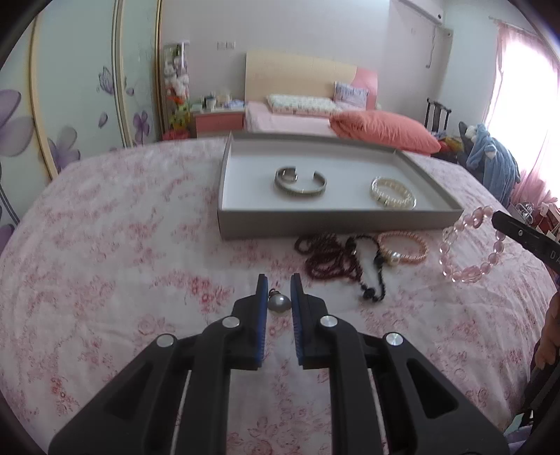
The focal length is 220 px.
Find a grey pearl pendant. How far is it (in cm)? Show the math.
Location: (279, 301)
Edges: (279, 291), (279, 313)
Size in the image = 313 - 291 = 22 px
Physical size ≈ 1.2 cm
Depth = focal length · physical size / size in the image = 220 · 1.2 / 22 = 12.0 cm
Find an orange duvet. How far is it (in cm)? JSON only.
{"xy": [381, 131], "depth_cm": 108.1}
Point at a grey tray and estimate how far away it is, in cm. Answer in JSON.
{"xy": [315, 220], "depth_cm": 19.2}
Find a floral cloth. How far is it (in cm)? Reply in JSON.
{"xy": [123, 245], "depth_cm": 17.5}
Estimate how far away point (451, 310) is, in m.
0.15
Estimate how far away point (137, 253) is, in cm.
17.0
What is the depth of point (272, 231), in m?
0.19
